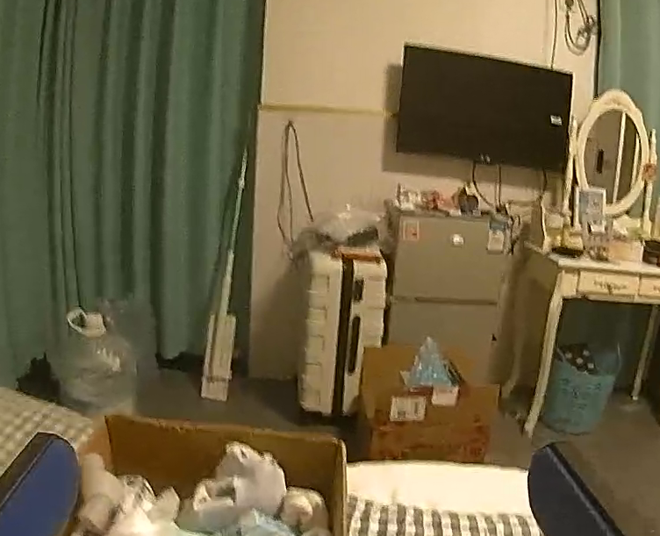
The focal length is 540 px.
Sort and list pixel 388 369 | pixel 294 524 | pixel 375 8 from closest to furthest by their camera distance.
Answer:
pixel 294 524 → pixel 388 369 → pixel 375 8

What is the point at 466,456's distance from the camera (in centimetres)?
163.6

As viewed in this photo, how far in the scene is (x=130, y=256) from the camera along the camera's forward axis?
7.436ft

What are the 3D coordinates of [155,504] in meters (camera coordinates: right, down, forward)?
(-0.133, 0.182, 0.373)

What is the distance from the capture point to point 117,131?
2.15 meters

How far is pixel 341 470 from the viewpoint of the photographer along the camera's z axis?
42.0 centimetres

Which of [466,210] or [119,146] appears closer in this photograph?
[466,210]

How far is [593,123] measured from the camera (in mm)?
2062

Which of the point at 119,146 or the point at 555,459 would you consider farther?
the point at 119,146

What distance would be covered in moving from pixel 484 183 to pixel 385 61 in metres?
0.64

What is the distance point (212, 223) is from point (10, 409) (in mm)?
1703

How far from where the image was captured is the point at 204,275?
2.29m

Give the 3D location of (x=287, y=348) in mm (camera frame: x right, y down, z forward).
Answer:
(-183, 348, 2318)

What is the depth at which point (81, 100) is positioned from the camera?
208.3cm

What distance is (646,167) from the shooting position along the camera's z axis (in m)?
2.06

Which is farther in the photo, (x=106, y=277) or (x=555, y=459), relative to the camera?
(x=106, y=277)

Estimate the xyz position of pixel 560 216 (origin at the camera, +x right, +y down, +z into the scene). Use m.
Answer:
(0.938, -0.214, 2.060)

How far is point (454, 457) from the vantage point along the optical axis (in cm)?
163.6

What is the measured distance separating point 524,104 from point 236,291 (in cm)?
144.1

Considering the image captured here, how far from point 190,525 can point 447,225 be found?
1599 millimetres

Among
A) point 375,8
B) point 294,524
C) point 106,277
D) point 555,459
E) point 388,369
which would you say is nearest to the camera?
point 555,459

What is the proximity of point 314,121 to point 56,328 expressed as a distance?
1457mm

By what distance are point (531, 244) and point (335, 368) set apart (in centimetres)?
94.3
